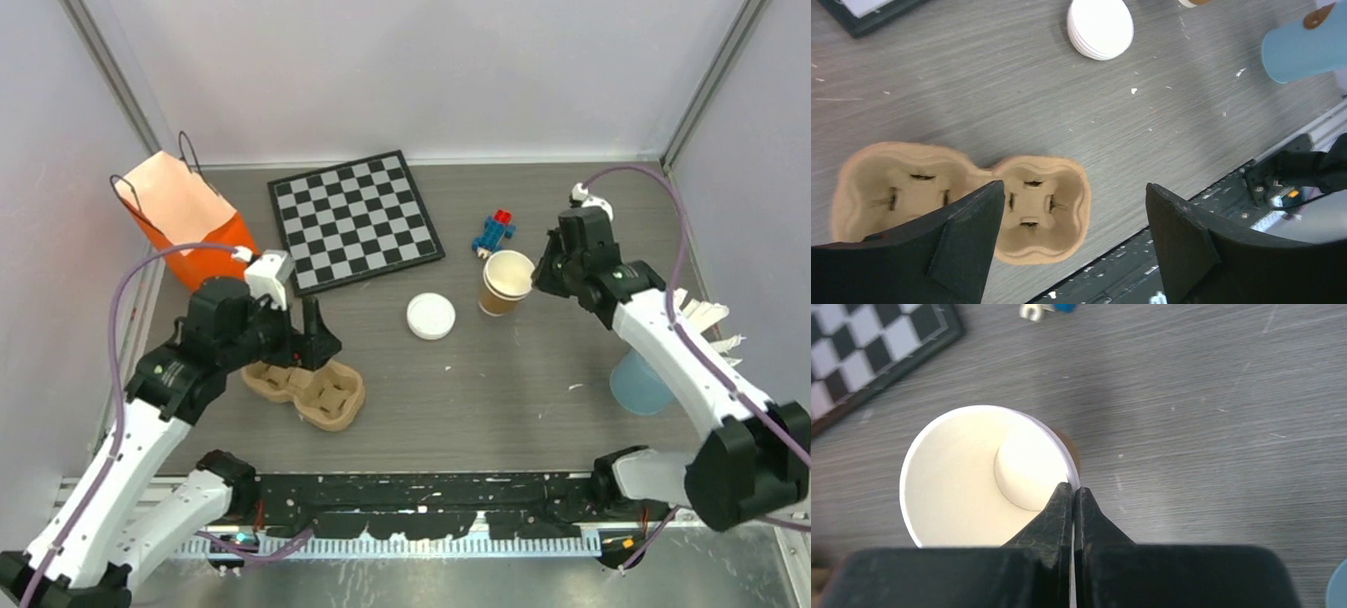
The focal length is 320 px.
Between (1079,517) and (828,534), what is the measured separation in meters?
0.471

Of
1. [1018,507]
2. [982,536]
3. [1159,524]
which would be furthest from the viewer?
[1159,524]

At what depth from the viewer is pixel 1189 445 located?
28.1cm

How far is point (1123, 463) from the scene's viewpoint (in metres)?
0.299

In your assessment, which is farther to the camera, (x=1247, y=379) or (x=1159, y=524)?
(x=1159, y=524)

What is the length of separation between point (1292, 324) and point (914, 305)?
0.351 metres

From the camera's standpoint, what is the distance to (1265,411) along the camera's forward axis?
26.0cm

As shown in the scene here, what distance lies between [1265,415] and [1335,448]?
0.188 ft

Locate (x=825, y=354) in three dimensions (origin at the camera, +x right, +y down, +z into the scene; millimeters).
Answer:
(-293, -117, 366)

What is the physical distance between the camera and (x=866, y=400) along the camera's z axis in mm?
369

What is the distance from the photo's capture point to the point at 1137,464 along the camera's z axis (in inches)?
11.65

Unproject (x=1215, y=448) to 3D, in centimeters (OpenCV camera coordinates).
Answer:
(11.8, -0.6, 27.5)

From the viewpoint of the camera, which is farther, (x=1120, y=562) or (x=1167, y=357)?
(x=1167, y=357)

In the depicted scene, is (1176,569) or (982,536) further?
(982,536)

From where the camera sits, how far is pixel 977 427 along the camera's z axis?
16.5 cm

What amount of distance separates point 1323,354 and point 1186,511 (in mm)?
165

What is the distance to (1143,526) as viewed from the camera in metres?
0.300

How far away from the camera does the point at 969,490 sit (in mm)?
183

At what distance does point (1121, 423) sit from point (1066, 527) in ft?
0.693

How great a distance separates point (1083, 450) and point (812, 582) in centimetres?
37.5

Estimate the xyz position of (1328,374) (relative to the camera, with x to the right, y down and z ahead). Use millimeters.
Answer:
(195, -63, 245)

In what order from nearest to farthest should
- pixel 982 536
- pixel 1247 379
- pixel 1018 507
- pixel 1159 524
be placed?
pixel 982 536 → pixel 1018 507 → pixel 1247 379 → pixel 1159 524

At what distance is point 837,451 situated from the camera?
40.4 centimetres
